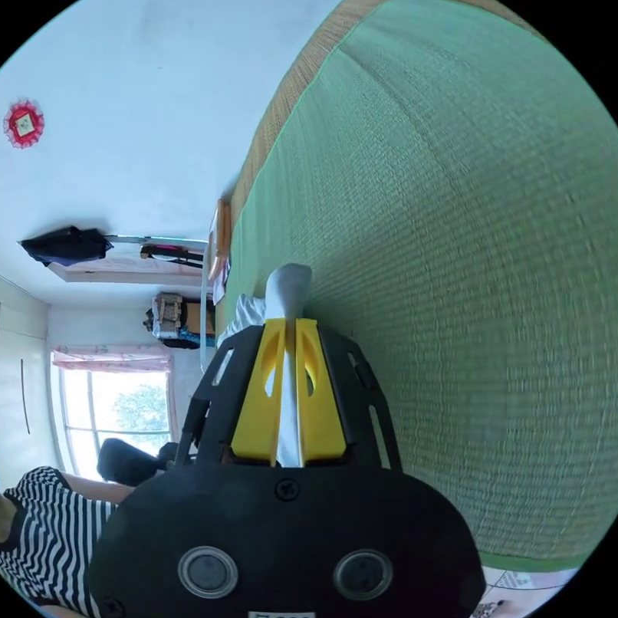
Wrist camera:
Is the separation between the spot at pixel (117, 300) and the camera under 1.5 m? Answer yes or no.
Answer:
no
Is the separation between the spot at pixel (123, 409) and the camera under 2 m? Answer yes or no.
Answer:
no
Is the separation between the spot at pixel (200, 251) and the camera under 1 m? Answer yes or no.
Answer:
no
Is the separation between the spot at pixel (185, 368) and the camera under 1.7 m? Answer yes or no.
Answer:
no
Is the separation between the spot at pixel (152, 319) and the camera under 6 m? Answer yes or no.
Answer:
yes
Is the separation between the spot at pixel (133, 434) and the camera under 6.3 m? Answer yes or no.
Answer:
yes
